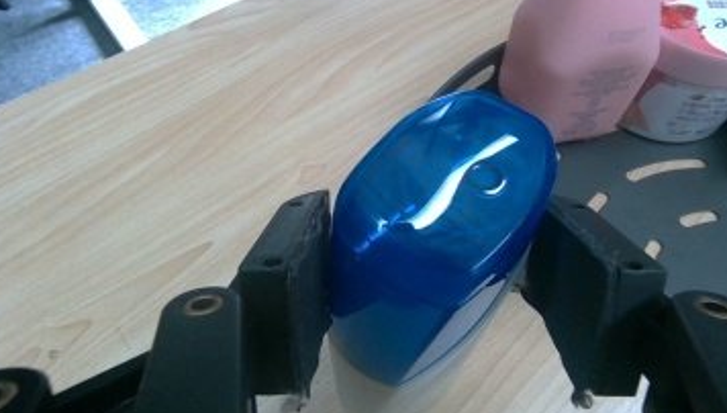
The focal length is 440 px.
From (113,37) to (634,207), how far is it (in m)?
1.464

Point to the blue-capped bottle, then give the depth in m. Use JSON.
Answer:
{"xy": [438, 221], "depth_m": 0.085}

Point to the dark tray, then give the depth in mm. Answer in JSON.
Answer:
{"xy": [715, 236], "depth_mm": 247}

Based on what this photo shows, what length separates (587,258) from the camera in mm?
79

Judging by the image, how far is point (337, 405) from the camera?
8.25 inches

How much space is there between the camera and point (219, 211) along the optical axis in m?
0.274

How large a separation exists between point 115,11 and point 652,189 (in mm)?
1531

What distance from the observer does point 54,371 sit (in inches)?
8.91

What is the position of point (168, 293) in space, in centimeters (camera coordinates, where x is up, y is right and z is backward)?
(-4.7, -10.5, -24.6)

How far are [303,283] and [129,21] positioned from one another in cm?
151.7

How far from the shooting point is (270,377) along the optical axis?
8.0 cm

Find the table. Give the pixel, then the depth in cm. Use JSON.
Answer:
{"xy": [111, 152], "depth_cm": 30.3}

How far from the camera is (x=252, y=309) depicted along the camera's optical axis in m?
0.076

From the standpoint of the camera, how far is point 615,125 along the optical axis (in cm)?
28.1

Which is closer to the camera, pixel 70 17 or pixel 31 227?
pixel 31 227

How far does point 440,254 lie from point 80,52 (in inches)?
60.73

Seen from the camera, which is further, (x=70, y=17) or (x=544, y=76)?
(x=70, y=17)

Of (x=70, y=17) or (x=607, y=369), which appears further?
(x=70, y=17)

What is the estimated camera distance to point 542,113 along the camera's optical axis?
0.847ft

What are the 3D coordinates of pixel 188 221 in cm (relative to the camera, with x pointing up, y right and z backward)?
(-0.9, -10.4, -27.1)
